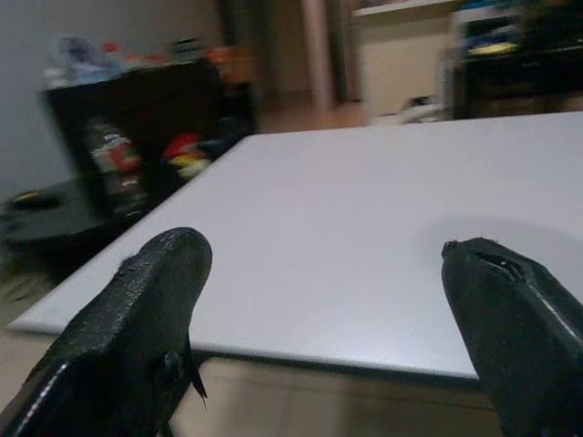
Operator: I'd like to know which is nearer the camera: the spot at pixel <176, 285> or the spot at pixel <444, 254>. Tell me briefly.
Robot: The spot at pixel <176, 285>, I think.
Operator: I'd like to know which is nearer the camera: the spot at pixel <99, 312> or the spot at pixel <383, 343>. Tell me briefly.
Robot: The spot at pixel <99, 312>, I think.
Operator: I'd like to know which is nearer the camera: the spot at pixel <306, 356> or the spot at pixel <81, 326>. Tell me briefly.
Robot: The spot at pixel <81, 326>, I think.
